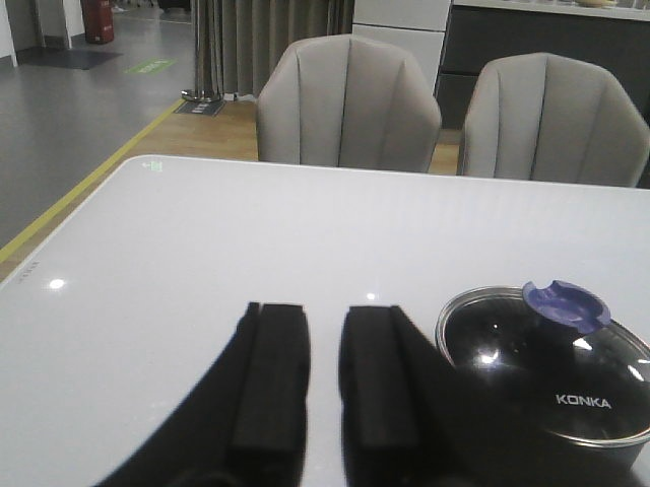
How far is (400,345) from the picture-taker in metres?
0.097

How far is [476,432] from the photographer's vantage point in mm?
73

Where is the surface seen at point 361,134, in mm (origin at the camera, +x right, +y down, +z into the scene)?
(95, -235, 1354)

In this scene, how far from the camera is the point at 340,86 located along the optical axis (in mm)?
1336

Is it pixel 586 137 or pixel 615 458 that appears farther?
pixel 586 137

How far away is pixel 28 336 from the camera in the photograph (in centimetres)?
48.6

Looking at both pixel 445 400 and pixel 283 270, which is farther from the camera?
pixel 283 270

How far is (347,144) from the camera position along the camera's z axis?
137.8cm

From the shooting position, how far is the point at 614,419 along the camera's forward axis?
1.096ft

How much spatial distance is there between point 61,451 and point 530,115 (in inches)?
50.62

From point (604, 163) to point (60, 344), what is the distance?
129.2 cm

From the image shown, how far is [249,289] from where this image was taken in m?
0.581

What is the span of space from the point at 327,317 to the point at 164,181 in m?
0.417

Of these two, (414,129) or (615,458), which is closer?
(615,458)

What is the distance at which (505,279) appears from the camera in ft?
2.109

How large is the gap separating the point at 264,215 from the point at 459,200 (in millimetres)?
335

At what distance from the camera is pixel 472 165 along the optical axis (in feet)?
4.198

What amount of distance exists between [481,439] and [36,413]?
0.443m

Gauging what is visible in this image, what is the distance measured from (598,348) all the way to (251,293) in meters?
0.350

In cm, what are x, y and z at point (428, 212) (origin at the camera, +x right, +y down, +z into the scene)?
(16.3, -1.3, 79.7)

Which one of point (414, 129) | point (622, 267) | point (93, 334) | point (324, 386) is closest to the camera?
point (324, 386)

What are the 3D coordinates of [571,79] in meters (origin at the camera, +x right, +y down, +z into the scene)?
(0.640, -0.369, 1.311)

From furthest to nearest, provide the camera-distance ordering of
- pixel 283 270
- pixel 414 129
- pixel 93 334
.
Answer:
pixel 414 129
pixel 283 270
pixel 93 334
